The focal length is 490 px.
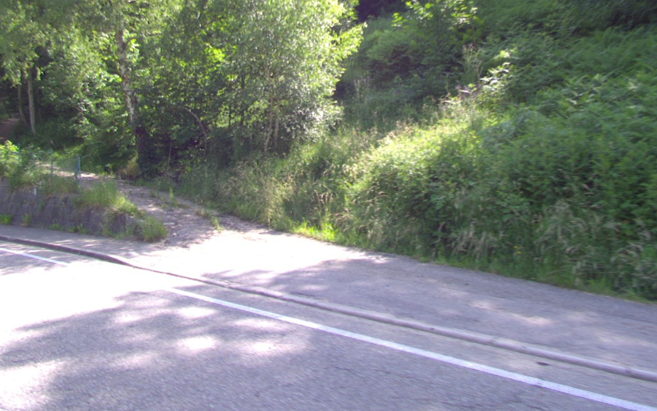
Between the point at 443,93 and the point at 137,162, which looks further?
the point at 137,162

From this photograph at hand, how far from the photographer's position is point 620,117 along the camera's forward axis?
8.98 metres

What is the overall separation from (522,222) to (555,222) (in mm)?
488

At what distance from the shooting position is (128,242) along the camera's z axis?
10.2 meters

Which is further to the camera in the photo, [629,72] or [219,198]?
[219,198]

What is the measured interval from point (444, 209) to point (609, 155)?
2.56 m

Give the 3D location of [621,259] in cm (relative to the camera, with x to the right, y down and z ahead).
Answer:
(378, 66, 696)

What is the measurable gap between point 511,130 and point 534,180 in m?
2.09

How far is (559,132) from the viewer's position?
28.0 feet

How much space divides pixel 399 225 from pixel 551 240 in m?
2.71

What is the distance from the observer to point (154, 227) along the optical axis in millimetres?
10350

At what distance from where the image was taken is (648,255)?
6647mm

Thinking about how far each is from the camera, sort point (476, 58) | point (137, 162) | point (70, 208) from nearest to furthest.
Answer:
point (70, 208) < point (476, 58) < point (137, 162)

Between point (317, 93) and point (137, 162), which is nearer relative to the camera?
point (317, 93)

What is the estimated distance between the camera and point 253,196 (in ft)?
44.1

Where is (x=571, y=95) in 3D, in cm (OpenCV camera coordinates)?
(566, -254, 1216)

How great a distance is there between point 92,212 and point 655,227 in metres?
11.5

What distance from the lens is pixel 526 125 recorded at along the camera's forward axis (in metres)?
10.5

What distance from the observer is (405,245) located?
9.20m

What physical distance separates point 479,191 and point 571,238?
2.19 metres

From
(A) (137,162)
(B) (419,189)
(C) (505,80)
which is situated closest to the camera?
(B) (419,189)

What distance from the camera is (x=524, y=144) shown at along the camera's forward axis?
8497mm

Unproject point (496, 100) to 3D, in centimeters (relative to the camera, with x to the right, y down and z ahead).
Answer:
(491, -302, 1502)
